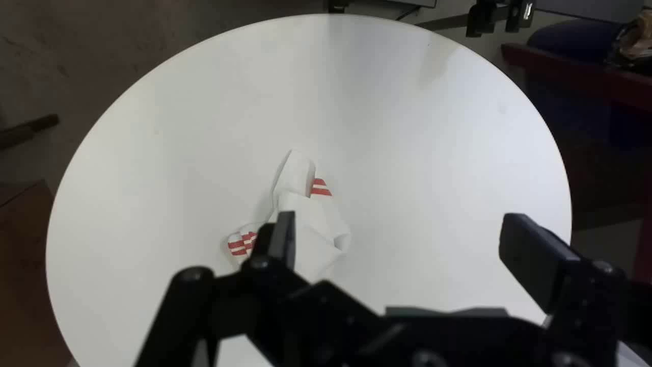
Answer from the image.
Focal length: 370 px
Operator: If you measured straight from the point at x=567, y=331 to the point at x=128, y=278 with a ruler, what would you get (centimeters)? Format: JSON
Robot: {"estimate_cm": 67.9}
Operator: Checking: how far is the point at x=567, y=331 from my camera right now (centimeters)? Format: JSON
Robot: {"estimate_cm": 8.3}
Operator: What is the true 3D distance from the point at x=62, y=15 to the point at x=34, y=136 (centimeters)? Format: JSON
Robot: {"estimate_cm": 46.6}
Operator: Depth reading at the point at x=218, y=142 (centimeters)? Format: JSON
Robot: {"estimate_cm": 56.8}
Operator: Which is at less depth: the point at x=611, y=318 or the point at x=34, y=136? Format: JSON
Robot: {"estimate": "point at x=611, y=318"}
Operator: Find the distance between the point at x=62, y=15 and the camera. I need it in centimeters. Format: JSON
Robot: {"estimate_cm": 128.0}
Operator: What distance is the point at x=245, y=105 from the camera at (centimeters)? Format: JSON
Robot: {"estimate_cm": 55.4}
